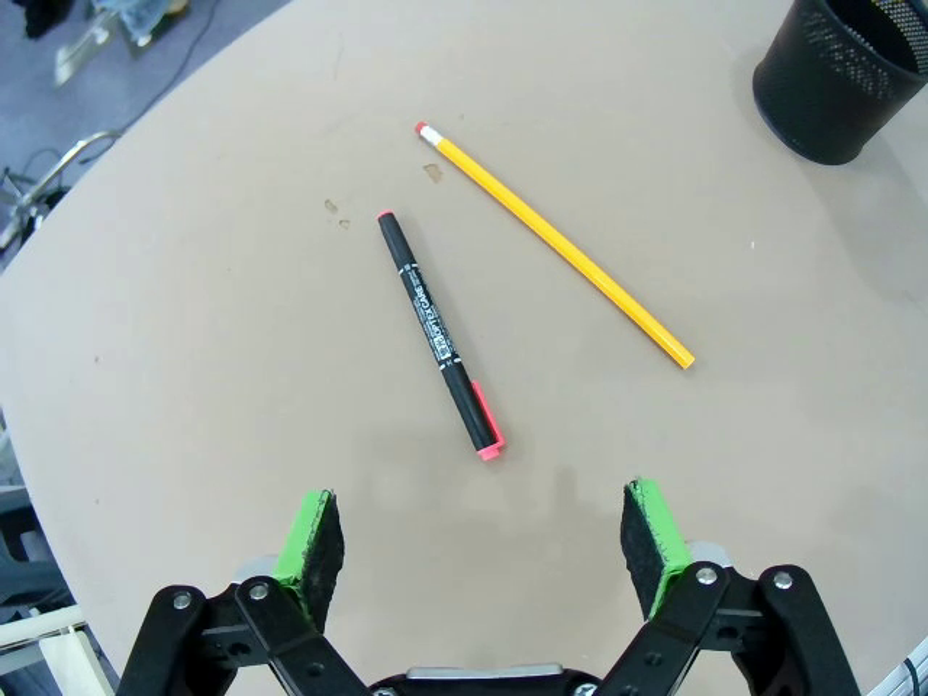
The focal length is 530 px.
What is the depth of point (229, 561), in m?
0.26
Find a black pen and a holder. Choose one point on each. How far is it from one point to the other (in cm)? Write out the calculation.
Black pen: pixel (438, 331), depth ≈ 24.8 cm
Holder: pixel (844, 76), depth ≈ 16.5 cm
Difference across the image ≈ 21.4 cm
Depth difference = 24.8 − 16.5 = 8.3 cm
Distance = √(difference across the image² + depth difference²) = √(21.4² + 8.3²) = 23.0 cm
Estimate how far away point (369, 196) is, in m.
0.27
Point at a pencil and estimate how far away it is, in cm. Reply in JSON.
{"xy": [554, 244], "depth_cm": 24.9}
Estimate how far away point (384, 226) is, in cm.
25.9
